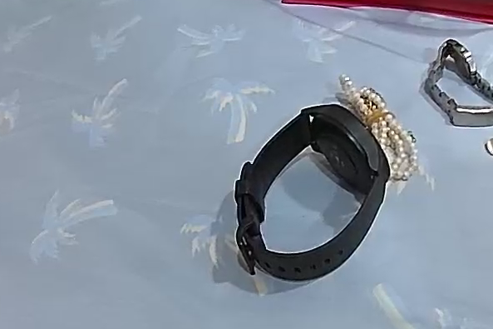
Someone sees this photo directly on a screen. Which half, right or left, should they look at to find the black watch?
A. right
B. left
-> A.
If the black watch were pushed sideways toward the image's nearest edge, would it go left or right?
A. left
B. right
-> B.
